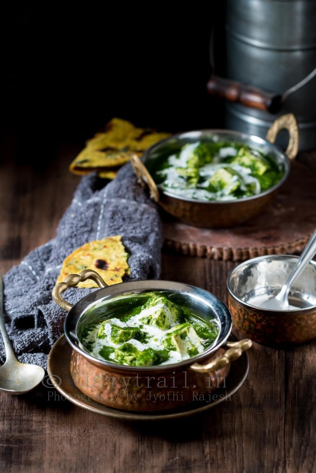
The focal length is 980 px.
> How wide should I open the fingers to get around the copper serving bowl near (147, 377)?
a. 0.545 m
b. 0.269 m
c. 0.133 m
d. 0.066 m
c. 0.133 m
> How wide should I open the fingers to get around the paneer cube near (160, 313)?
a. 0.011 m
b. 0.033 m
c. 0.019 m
b. 0.033 m
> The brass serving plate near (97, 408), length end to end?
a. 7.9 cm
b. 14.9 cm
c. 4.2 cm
b. 14.9 cm
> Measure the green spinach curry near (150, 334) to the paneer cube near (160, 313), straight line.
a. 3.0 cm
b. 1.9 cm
b. 1.9 cm
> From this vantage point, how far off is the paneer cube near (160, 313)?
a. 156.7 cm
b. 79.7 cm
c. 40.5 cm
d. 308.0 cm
b. 79.7 cm
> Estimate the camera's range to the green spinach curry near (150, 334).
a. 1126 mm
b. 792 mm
b. 792 mm
